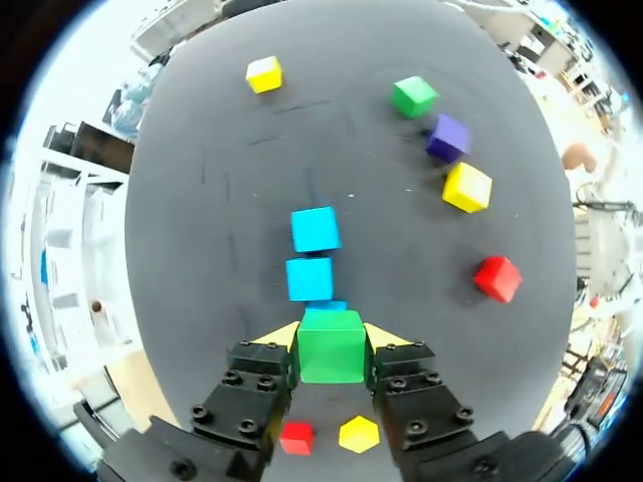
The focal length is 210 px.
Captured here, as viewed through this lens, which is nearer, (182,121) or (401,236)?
(401,236)

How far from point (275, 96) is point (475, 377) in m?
0.385

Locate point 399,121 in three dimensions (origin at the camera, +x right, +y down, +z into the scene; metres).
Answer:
(0.067, -0.123, 0.175)

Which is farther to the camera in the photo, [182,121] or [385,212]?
[182,121]

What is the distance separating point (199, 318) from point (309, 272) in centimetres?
14.6

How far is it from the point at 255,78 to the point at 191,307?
0.852 ft

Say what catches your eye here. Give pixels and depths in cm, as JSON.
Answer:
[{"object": "green cube", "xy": [330, 344], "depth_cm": 9.1}]

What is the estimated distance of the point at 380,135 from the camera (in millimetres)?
177

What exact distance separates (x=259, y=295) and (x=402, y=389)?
0.154m

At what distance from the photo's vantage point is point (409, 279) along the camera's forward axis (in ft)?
0.564

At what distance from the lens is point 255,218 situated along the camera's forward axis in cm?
18.4

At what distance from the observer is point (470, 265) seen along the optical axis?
167 millimetres

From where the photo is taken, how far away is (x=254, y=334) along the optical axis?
18.2 centimetres

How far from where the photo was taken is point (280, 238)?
0.182m

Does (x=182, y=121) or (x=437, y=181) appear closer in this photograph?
(x=437, y=181)

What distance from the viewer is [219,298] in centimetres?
18.6

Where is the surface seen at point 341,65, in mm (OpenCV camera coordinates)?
(12, -212, 182)

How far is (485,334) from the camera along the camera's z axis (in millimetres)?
163
